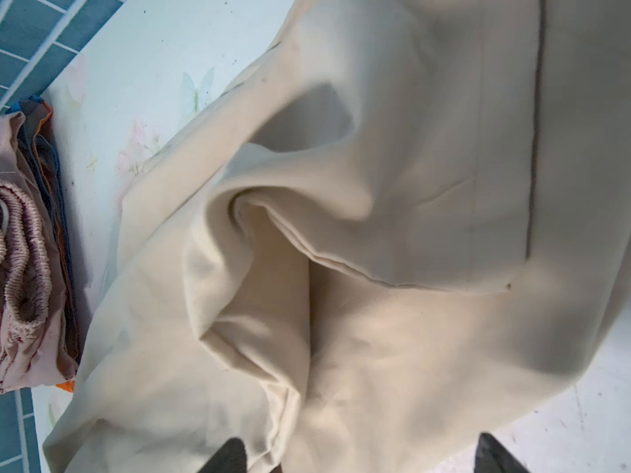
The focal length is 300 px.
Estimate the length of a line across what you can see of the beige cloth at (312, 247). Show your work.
True size ≈ 28.5 cm
Edge pixels: (133, 189), (596, 340)
Size in pixels = √((596 - 133)² + (340 - 189)²) = 487 px
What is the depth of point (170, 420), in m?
0.209
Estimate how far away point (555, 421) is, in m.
0.133
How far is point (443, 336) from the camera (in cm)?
14.5
